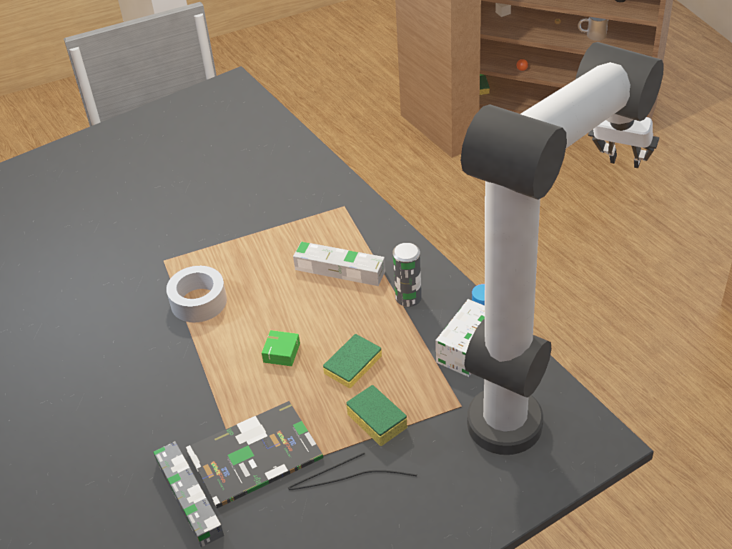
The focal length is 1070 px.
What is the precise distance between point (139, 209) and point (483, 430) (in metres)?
0.997

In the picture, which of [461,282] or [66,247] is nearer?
[461,282]

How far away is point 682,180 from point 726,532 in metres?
1.433

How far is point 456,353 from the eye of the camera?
78.32 inches

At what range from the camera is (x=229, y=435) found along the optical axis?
193.5 centimetres

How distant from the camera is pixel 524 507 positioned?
1.805 metres

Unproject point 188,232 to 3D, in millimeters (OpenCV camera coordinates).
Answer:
(-392, -92, 2357)

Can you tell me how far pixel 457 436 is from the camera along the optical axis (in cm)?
191.9

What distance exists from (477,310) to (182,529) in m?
0.679

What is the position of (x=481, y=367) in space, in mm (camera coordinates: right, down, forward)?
(192, 155, 1773)

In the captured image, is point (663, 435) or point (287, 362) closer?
point (287, 362)

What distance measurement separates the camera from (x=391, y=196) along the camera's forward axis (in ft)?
12.526

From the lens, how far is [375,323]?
6.972 feet

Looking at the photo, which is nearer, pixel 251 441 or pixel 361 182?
pixel 251 441

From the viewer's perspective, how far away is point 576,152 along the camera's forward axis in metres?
3.932

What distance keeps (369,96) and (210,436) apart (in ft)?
8.368

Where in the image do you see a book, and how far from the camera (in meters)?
(254, 454), 1.902 meters

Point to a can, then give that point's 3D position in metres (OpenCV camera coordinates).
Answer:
(407,274), at (0.080, 0.001, 2.083)

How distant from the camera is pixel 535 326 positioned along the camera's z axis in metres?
3.334
